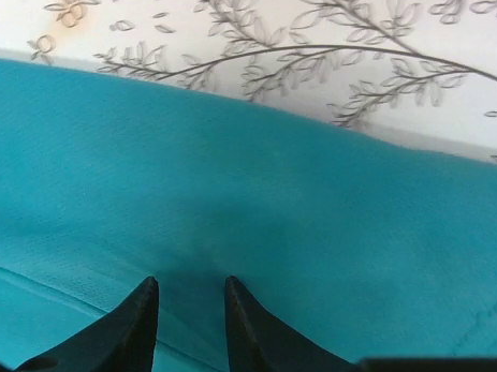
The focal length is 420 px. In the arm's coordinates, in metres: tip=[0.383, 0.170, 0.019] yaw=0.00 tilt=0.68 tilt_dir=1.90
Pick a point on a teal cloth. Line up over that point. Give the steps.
Teal cloth: pixel (20, 192)
Spot straight below the gripper: (193, 282)
Gap right in the picture ≈ -0.067 m
Gap up in the picture ≈ 0.031 m
Picture right, in the arm's axes = (cos(yaw), sin(yaw)) = (cos(0.00), sin(0.00)) = (1.000, 0.000)
Picture up, in the arm's axes = (-sin(yaw), cos(yaw)) = (0.000, 1.000)
Move = gap right · picture right + gap up · picture up = -0.067 · (1.000, 0.000) + 0.031 · (0.000, 1.000) = (-0.067, 0.031) m
Target = tip + move = (0.383, 0.170) + (-0.067, 0.031) = (0.316, 0.201) m
Length of the move = √((-0.067)² + 0.031²) = 0.074 m
Lined up before the move (within 0.02 m)? 0.074 ≥ 0.02, so no
